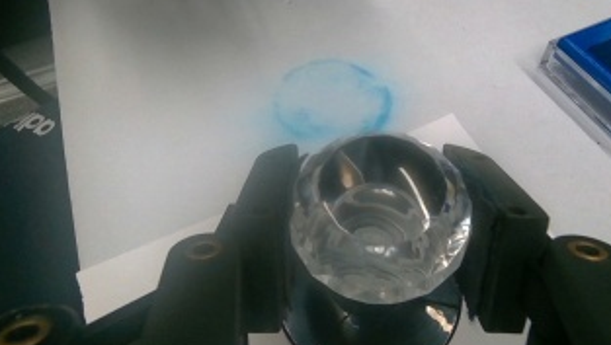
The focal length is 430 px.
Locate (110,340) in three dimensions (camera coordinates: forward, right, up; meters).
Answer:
(0.066, -0.029, -0.025)

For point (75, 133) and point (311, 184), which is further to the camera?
point (75, 133)

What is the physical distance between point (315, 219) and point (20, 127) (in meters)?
0.233

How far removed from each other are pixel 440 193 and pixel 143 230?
0.109m

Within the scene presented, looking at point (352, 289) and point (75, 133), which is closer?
point (352, 289)

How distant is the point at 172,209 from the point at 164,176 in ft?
0.050

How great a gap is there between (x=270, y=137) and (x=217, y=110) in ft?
0.089

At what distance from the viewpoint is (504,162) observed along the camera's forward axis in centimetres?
15.3

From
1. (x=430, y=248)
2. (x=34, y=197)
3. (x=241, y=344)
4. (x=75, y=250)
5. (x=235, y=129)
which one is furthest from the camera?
(x=34, y=197)

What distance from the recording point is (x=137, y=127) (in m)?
0.176

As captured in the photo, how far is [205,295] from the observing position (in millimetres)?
62

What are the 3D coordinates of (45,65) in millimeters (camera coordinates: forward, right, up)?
(1128, -663, 276)

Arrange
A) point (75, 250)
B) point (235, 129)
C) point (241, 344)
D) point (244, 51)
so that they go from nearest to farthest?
point (241, 344) < point (75, 250) < point (235, 129) < point (244, 51)

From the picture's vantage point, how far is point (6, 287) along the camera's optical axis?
0.647 ft

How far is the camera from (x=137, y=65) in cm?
19.5

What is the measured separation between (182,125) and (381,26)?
0.102m

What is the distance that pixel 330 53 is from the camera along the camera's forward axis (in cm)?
19.1

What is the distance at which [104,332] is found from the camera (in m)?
0.066

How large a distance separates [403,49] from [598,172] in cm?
9.3

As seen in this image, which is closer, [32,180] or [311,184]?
[311,184]

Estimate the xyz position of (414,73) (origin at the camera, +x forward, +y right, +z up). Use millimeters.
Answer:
(180, 47, 43)

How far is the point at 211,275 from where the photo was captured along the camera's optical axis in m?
0.067

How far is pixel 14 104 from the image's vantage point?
3.605 ft
